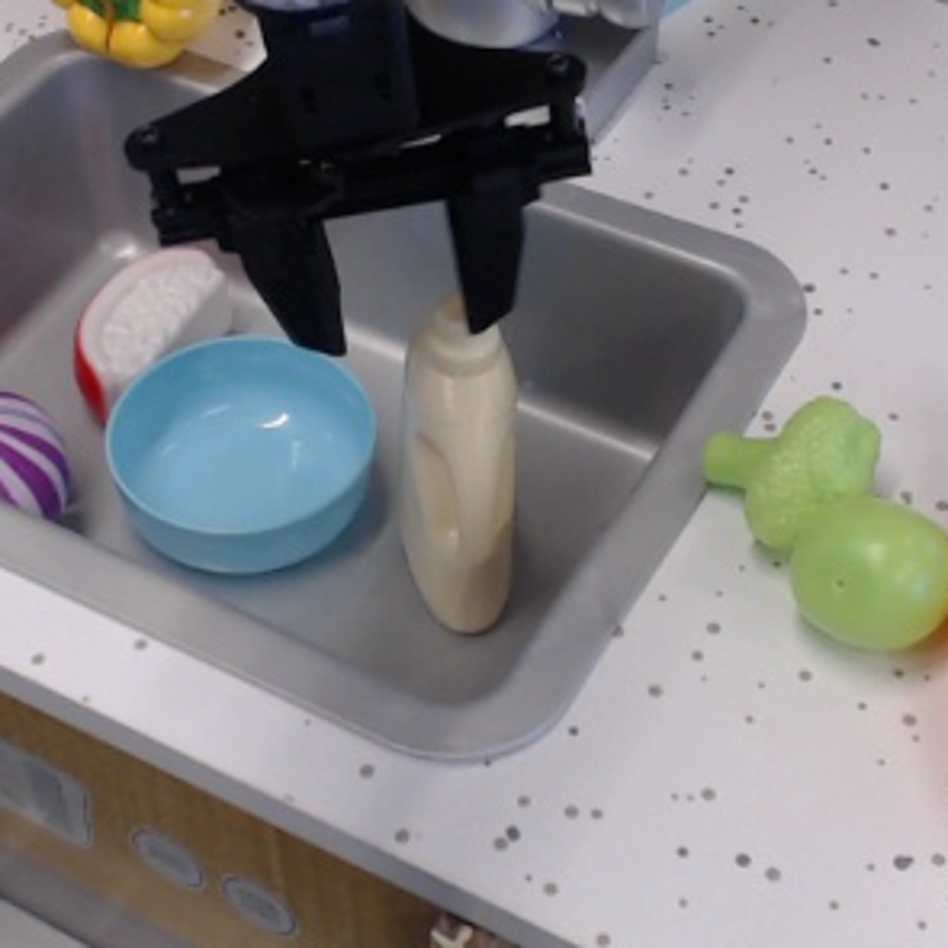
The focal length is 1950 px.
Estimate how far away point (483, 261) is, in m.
0.452
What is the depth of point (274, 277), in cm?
44.6
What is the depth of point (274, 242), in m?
0.438
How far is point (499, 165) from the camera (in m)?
0.433
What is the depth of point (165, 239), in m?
0.446
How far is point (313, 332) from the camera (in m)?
0.463
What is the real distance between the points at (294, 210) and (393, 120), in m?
0.037
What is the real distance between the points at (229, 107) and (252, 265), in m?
0.036
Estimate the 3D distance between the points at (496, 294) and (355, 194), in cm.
4.3
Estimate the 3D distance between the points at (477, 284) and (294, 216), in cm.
4.7
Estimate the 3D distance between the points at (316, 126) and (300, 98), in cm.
0.9
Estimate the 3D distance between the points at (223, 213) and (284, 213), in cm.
1.6
